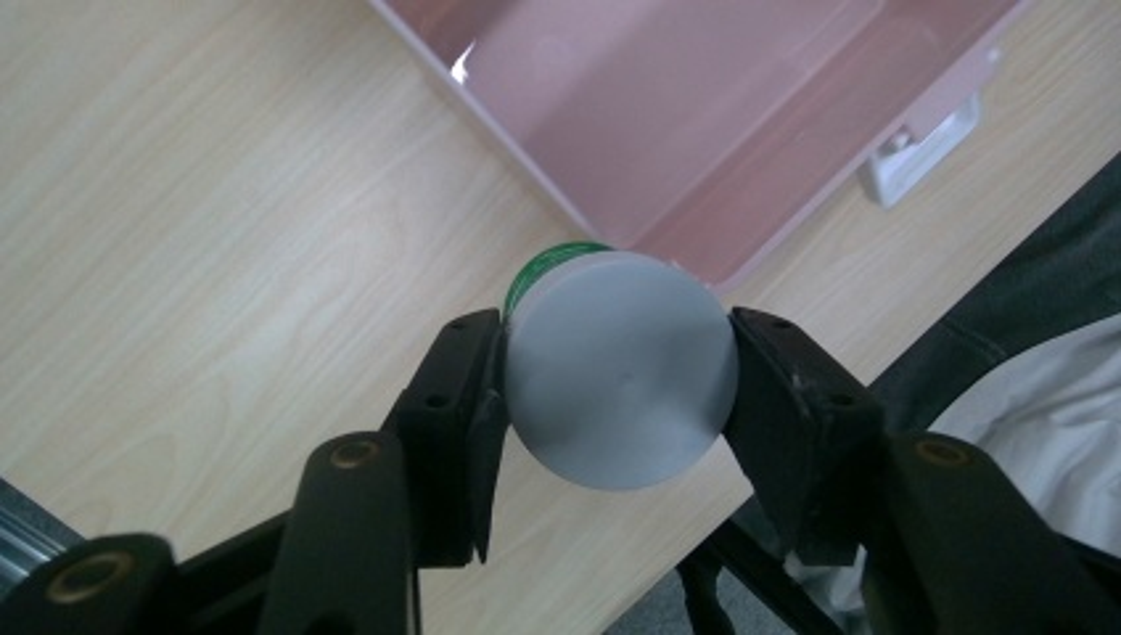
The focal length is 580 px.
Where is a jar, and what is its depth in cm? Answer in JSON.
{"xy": [617, 369], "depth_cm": 9.3}
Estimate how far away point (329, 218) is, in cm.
28.0
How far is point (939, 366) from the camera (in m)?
0.402
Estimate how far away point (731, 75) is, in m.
0.288
